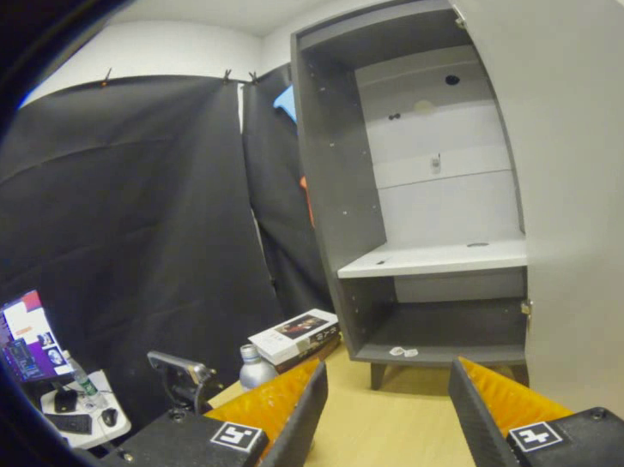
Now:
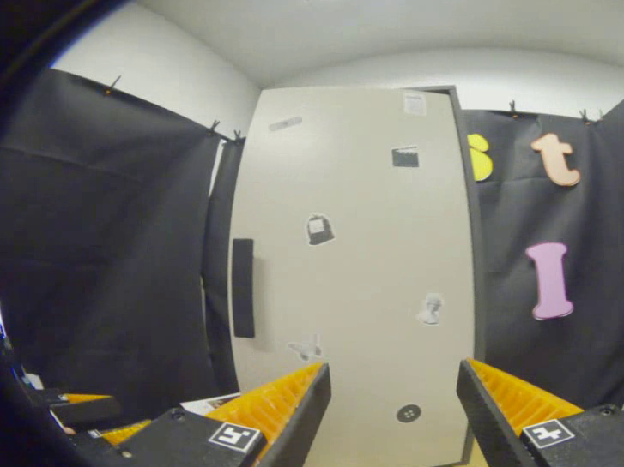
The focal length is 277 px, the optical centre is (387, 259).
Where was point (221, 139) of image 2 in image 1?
[238, 83]
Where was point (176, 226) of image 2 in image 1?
[215, 168]
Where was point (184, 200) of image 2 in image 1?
[217, 143]
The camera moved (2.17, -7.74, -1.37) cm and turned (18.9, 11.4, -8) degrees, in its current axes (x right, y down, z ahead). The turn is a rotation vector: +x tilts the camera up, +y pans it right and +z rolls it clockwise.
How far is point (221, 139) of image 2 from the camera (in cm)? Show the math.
Same point in image 1: (238, 83)
Lens distortion: too large to triangulate
Depth by eye: about 112.1 cm
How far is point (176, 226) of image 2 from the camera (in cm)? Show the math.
Same point in image 1: (215, 168)
Lens distortion: too large to triangulate
Depth by eye: about 85.9 cm
